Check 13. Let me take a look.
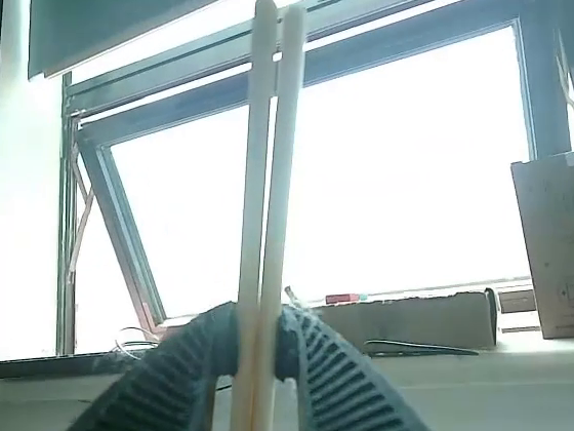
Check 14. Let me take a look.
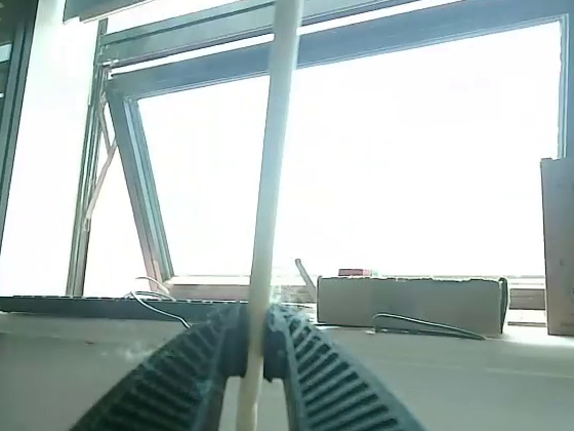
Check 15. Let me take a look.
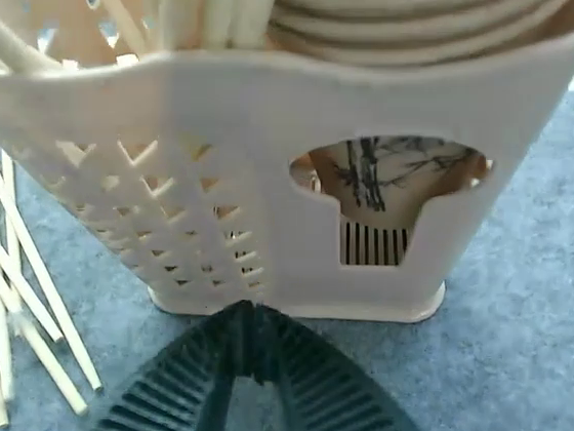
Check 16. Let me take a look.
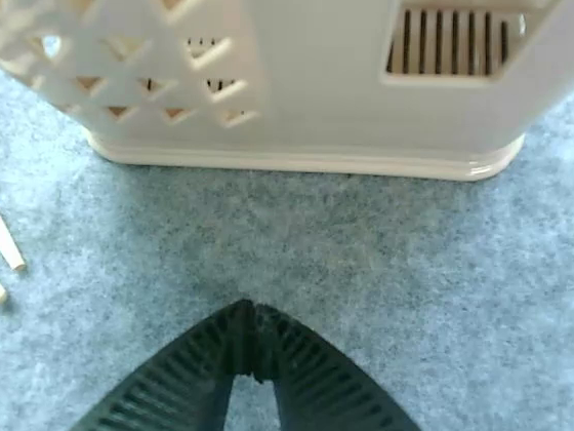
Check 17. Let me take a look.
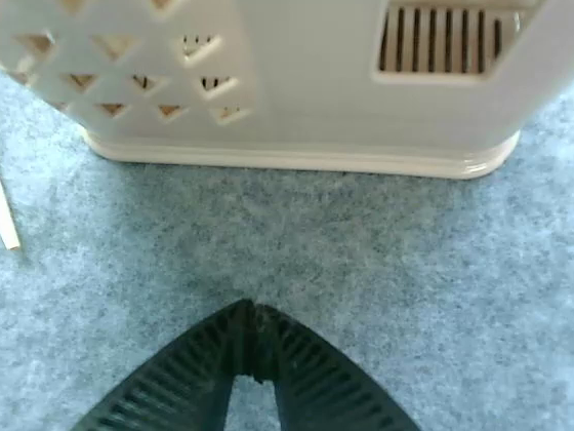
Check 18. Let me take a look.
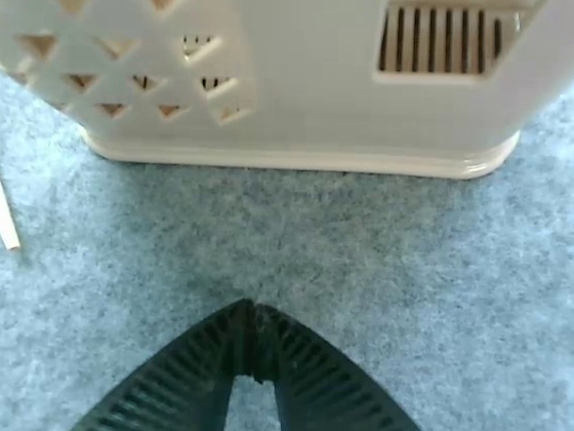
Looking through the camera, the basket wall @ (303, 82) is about 99 mm away.
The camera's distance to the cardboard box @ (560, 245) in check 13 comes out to 472 mm.
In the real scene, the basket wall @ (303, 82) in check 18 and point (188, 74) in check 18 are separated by 25 mm, point to point.
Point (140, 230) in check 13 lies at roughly 1021 mm from the camera.
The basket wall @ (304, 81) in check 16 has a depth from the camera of 98 mm.
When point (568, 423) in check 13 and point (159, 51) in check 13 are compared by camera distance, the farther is point (159, 51) in check 13.
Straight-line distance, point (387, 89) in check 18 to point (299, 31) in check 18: 26 mm.
